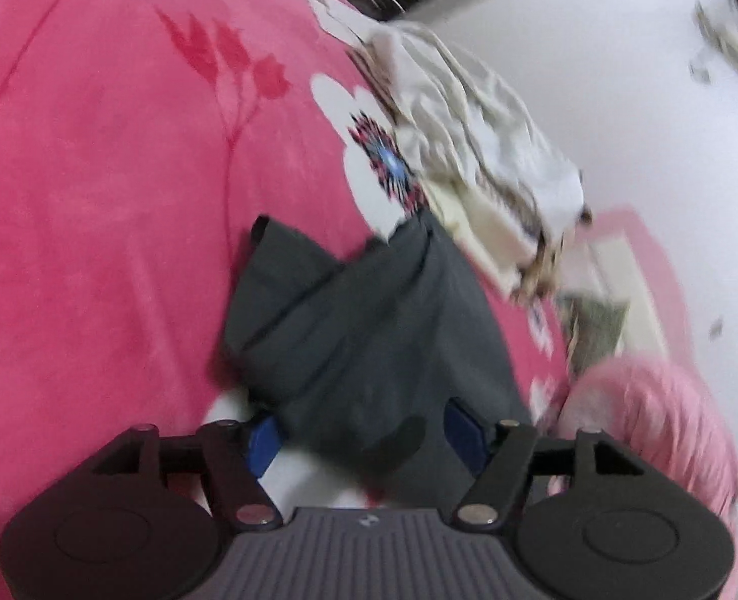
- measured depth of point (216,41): 197 millimetres
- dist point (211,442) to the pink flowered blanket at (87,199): 96 millimetres
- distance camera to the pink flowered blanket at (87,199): 102 millimetres
